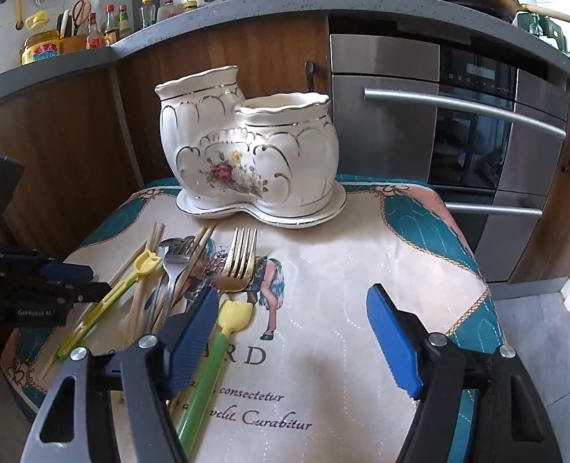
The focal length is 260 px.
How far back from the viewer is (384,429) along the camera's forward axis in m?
0.10

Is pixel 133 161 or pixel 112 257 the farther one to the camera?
pixel 133 161

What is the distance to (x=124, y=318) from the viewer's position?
0.564 feet

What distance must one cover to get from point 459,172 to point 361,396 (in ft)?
1.66

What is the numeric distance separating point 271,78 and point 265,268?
35.7cm

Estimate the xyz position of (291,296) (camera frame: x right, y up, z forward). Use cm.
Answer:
(0.5, -4.7, 18.1)

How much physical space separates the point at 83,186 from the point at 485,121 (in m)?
0.81

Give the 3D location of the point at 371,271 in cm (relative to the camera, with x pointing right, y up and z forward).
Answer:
(6.7, -3.1, 19.1)

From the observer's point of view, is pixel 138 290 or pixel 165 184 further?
pixel 165 184

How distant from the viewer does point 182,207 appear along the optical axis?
25.9 centimetres

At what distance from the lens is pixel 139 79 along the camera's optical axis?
0.42 meters

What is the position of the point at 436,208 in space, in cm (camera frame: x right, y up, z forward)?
(16.9, 2.4, 25.1)

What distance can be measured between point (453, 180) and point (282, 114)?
45.5cm

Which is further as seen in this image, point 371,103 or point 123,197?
point 123,197

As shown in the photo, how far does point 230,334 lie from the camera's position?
0.16 m

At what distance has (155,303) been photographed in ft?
0.60

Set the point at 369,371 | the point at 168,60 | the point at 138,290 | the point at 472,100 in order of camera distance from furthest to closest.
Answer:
1. the point at 168,60
2. the point at 472,100
3. the point at 138,290
4. the point at 369,371

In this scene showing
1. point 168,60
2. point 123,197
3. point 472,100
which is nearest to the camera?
point 472,100

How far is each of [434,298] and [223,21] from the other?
1.588 feet

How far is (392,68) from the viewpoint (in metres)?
0.35

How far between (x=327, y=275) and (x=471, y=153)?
45.0 cm

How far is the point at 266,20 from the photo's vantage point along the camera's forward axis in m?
0.33

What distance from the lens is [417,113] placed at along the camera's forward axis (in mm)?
388
